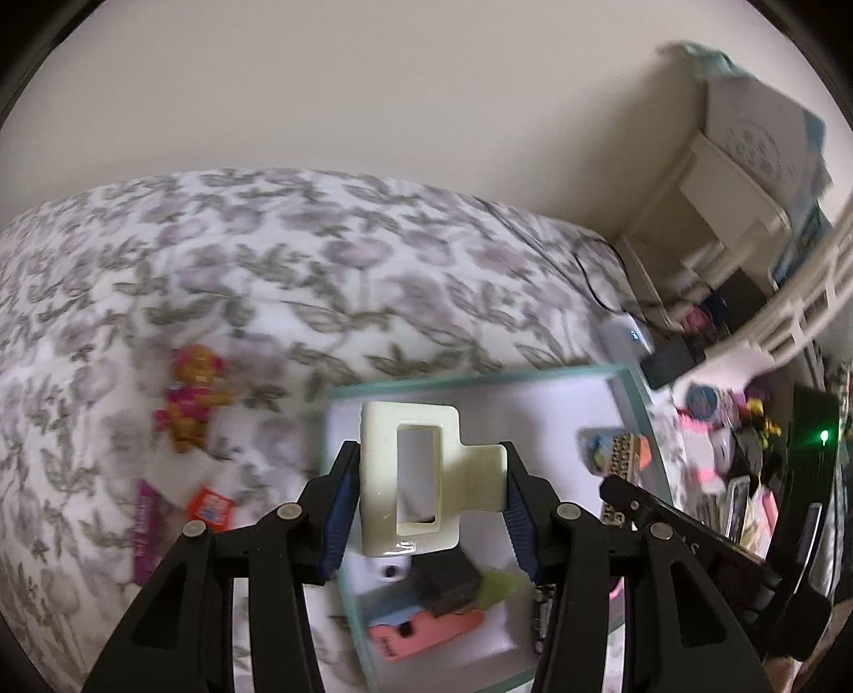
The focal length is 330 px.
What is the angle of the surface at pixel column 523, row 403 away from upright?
~87 degrees
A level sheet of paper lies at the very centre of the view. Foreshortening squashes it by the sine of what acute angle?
~55 degrees
